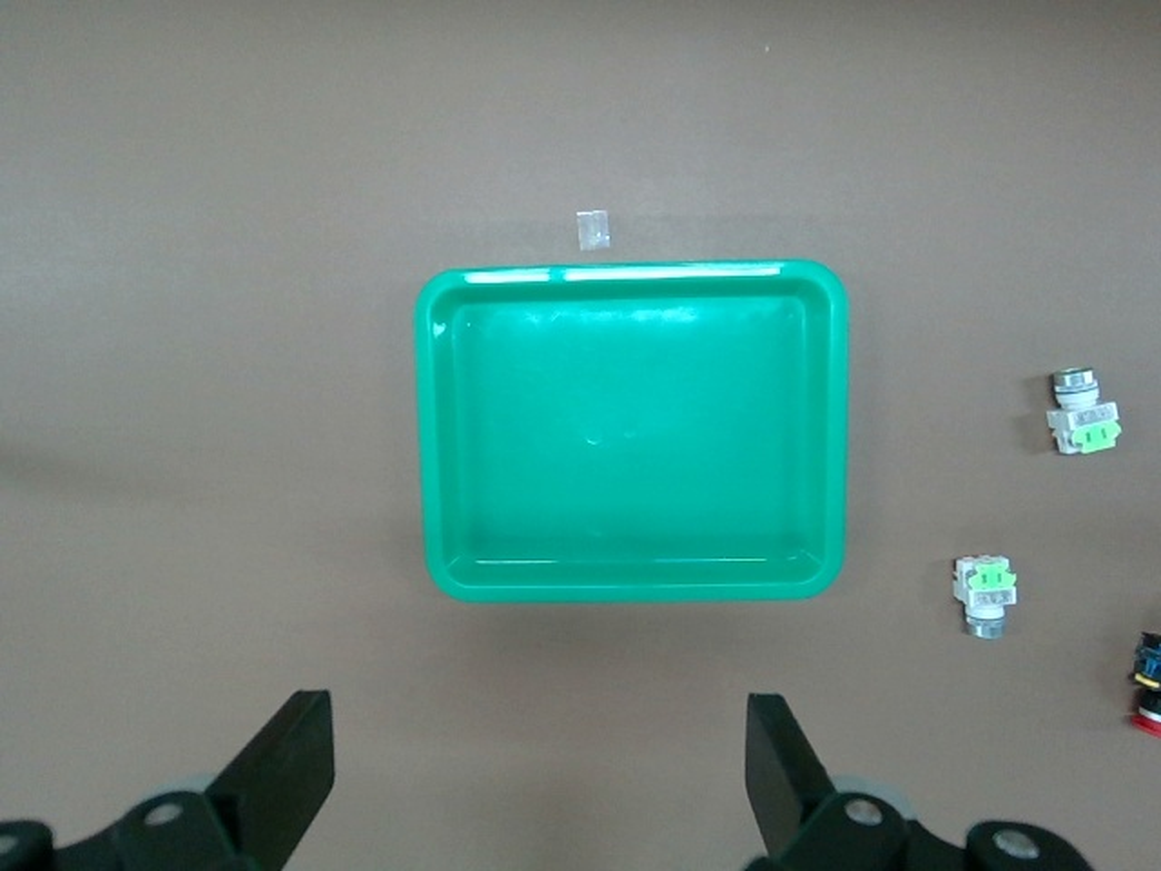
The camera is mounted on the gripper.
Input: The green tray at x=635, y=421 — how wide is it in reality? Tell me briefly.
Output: Just about 12.9 inches.
